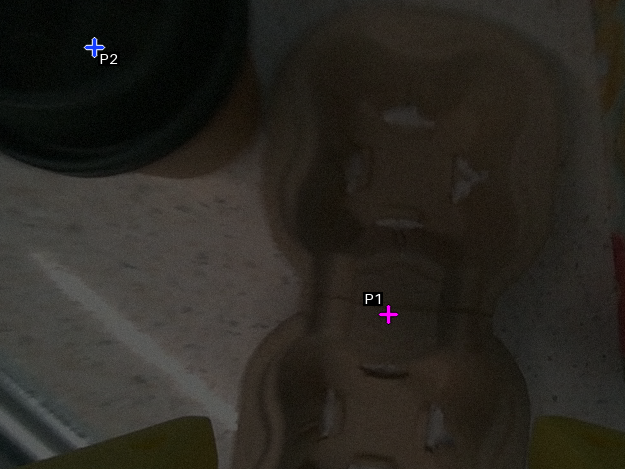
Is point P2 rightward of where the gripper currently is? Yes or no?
no
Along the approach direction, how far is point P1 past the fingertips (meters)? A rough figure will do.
Approx. 0.08 m.
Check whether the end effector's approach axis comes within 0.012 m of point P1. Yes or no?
no
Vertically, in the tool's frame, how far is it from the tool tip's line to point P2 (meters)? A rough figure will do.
Around 0.06 m up, I think.
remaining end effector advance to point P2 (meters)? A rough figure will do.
It's 0.06 m.
